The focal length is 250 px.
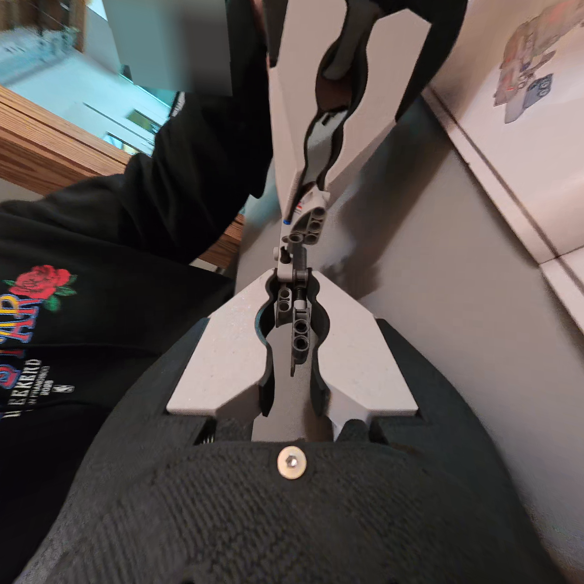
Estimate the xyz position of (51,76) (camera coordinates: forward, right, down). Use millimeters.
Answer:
(3232, -3172, -2843)

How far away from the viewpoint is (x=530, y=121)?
0.096 meters

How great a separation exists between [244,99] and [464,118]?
0.635 feet

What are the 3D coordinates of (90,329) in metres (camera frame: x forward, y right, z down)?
(0.278, -0.228, 0.043)

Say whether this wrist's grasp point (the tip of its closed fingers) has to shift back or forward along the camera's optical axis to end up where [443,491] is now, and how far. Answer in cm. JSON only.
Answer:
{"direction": "back", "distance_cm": 10.7}

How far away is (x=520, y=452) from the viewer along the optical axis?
0.075 metres

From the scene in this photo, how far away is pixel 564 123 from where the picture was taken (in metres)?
0.085

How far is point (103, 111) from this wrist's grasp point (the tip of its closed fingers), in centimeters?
499.5

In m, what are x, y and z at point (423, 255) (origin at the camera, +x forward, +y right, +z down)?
(0.125, 0.067, -0.019)

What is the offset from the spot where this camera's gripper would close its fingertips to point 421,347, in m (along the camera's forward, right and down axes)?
(-0.042, 0.058, 0.039)

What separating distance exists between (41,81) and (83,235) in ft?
15.766

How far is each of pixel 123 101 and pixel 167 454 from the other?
213.36 inches

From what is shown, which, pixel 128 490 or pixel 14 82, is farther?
pixel 14 82

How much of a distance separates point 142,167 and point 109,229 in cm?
9.5

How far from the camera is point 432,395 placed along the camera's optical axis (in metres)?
0.067

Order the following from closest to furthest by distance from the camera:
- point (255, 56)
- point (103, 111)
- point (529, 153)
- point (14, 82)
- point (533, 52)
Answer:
point (529, 153)
point (533, 52)
point (255, 56)
point (14, 82)
point (103, 111)

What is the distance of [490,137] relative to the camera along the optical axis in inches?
4.26

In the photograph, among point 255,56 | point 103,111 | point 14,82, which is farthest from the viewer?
point 103,111

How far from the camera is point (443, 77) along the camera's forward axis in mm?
155

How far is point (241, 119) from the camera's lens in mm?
249

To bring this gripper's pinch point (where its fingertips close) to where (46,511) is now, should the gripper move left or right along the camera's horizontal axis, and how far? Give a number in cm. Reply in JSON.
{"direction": "left", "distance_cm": 19.5}

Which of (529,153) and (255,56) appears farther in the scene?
(255,56)

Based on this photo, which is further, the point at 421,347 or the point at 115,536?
the point at 421,347

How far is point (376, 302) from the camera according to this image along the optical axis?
5.54 inches

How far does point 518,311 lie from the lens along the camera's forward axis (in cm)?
8.7

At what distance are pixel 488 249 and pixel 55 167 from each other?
1000 mm

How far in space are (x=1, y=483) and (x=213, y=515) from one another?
287mm
